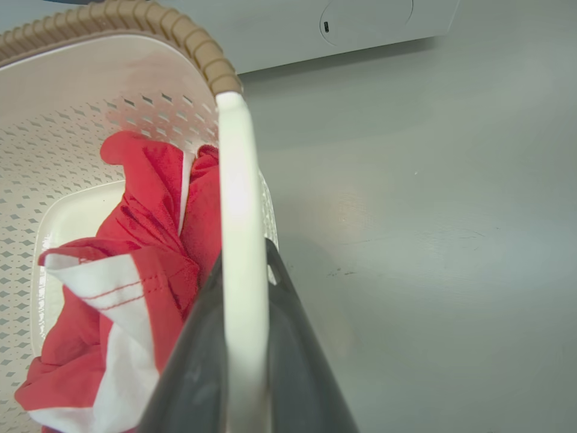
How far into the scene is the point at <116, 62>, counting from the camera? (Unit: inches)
About 5.6 in.

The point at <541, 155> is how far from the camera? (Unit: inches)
The depth is 12.1 in.

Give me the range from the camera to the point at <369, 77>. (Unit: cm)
Its depth is about 32.4 cm.

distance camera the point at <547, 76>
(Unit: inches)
It's 12.3 in away.

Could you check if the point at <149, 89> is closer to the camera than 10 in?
Yes.

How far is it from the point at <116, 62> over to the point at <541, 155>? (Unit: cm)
About 36.8 cm apart.

